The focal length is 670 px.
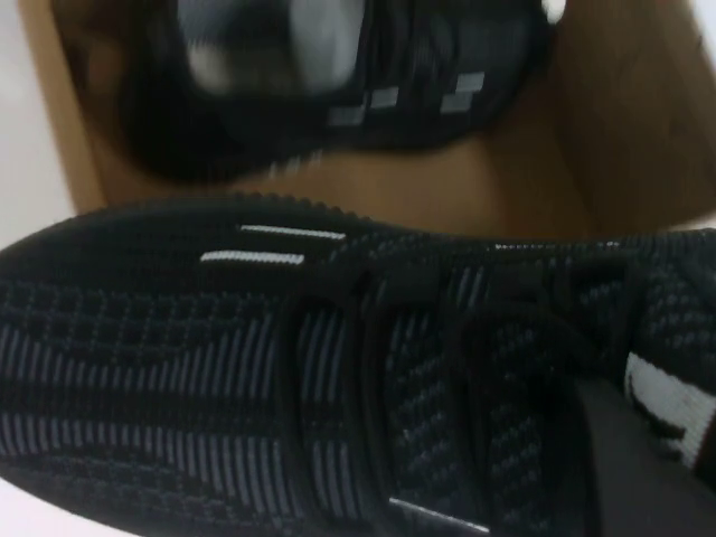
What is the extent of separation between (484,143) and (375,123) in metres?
0.087

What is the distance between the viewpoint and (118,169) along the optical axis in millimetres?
372

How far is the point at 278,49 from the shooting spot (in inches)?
13.76

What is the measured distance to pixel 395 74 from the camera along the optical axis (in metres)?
0.362

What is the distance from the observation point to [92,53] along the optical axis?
0.359m

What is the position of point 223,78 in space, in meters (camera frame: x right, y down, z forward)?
(-0.065, -0.099, 0.339)

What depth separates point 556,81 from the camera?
43.9 cm

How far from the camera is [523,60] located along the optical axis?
1.362 feet

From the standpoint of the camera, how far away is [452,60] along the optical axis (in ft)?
1.254

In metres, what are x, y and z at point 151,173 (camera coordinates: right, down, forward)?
(-0.112, -0.058, 0.375)

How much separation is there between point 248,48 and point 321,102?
45 mm

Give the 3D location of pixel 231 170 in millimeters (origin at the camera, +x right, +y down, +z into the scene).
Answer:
(-69, -60, 378)

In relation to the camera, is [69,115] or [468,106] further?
[468,106]

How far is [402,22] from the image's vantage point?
14.24 inches

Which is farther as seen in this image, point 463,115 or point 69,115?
point 463,115

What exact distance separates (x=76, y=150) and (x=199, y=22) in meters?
0.096

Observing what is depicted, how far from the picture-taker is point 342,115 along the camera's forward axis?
367 millimetres

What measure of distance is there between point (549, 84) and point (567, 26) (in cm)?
3.7

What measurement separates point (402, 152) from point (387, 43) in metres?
0.075

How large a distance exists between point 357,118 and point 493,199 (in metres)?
0.106
